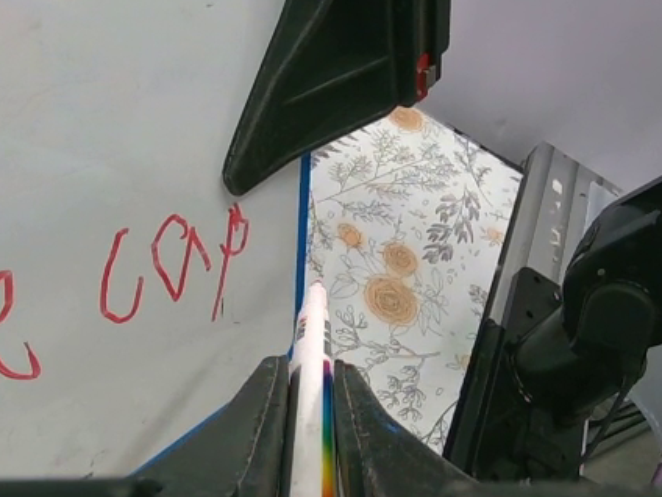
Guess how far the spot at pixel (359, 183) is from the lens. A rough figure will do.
approximately 47 centimetres

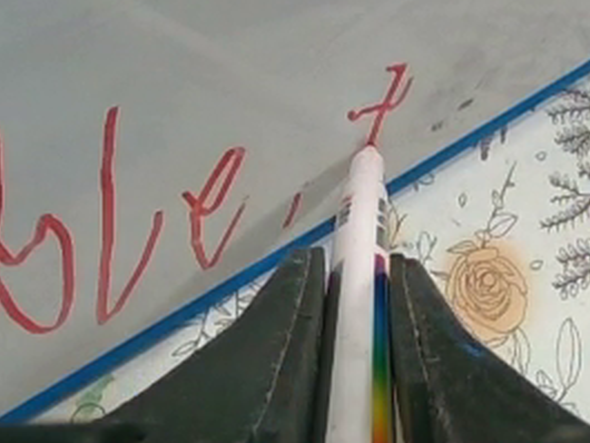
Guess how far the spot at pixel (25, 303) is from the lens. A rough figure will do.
approximately 17 centimetres

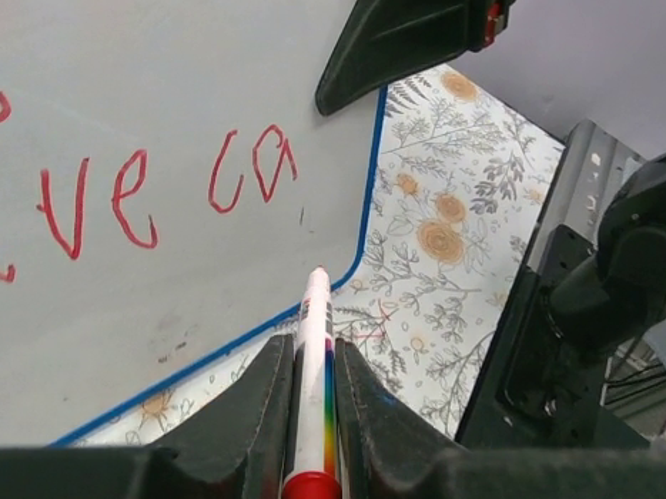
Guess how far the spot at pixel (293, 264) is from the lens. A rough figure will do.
approximately 30 centimetres

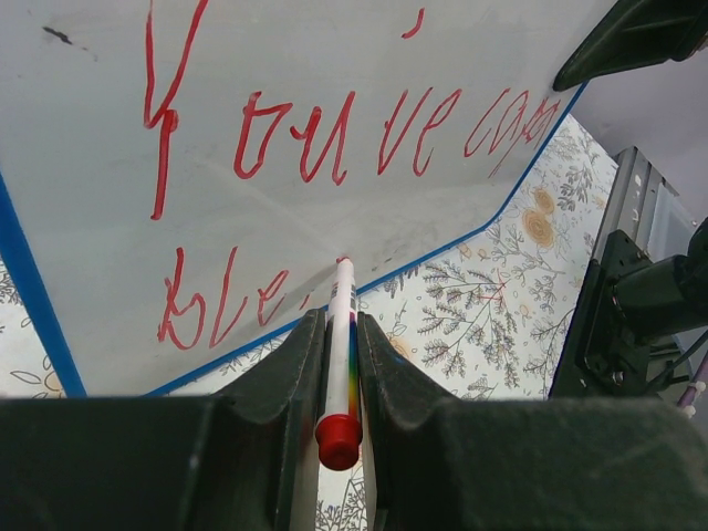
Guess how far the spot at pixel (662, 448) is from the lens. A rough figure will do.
approximately 3 centimetres

